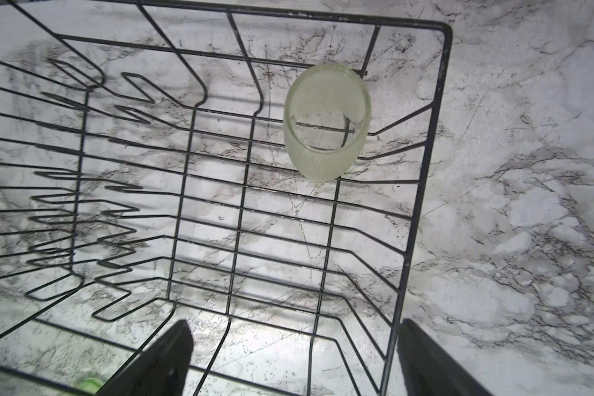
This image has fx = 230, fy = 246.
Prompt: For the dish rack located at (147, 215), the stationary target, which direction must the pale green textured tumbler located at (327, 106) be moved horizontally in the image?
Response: left

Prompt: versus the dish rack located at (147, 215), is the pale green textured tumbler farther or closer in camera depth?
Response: closer

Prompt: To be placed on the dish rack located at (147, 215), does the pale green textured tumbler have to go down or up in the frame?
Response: down

